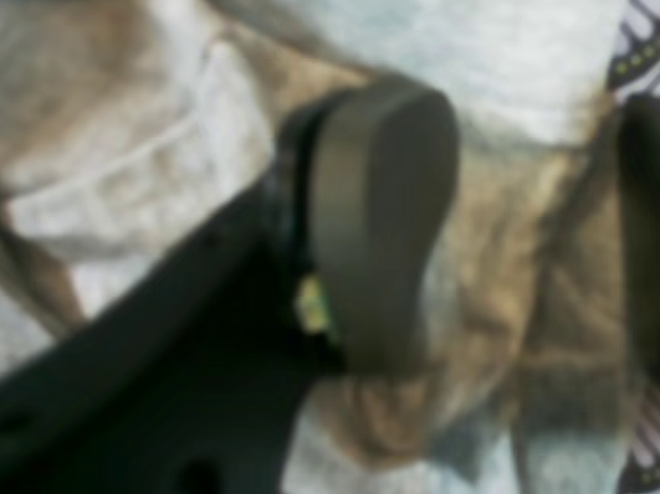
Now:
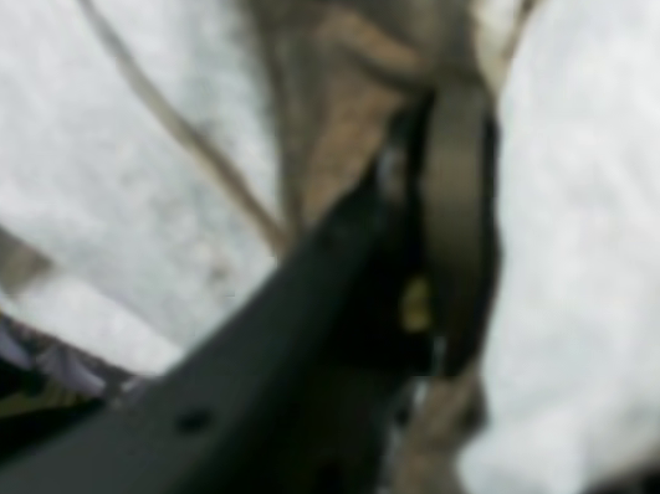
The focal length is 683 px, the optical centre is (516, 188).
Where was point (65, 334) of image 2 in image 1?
out of view
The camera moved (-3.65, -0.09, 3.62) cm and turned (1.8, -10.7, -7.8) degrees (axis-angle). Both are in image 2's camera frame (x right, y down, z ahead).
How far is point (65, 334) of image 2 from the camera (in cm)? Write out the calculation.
Match in image 1: out of view, so can't triangulate
Estimated depth ≈ 17.4 cm
